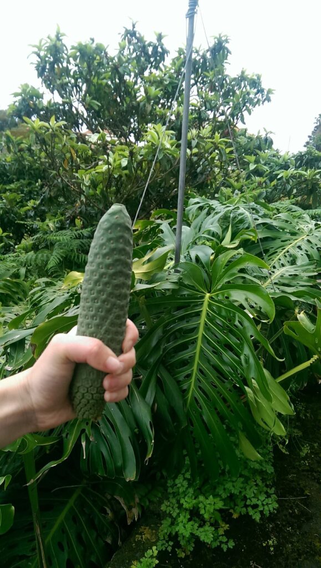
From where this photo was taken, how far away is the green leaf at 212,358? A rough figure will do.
107 centimeters.
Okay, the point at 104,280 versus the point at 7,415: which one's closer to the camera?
The point at 104,280.
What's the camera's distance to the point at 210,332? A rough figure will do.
109 centimeters.
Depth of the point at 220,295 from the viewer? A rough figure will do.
102 centimeters.
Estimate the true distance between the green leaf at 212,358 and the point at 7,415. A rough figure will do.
57 centimeters.
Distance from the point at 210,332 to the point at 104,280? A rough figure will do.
63 centimeters.
